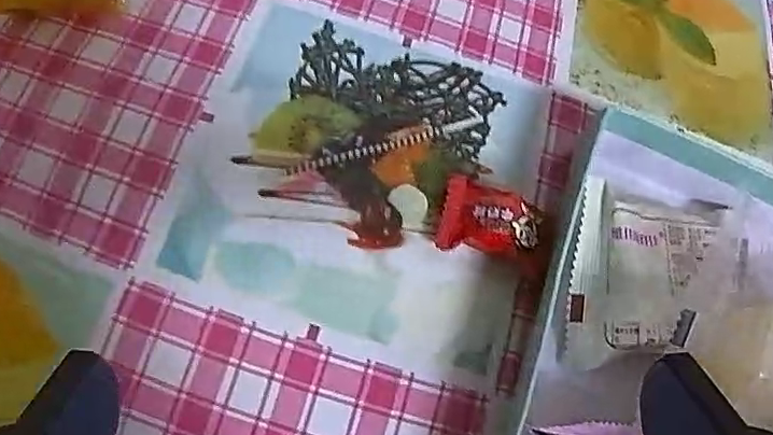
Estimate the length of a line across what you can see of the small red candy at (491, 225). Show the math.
Real span ≈ 2.3 cm
Opposite edges: (485, 253), (501, 188)
Span in the image = √((501 - 485)² + (253 - 188)²) = 67 px
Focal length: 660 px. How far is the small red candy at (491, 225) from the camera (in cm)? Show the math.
Depth = focal length × real span / span in the image = 660 × 2.3 / 67 = 22.7 cm
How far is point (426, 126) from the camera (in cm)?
24.6
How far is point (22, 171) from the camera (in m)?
0.210
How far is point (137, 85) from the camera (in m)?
0.232
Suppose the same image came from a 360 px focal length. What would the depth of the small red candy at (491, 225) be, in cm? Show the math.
Depth = focal length × real span / span in the image = 360 × 2.3 / 67 = 12.4 cm
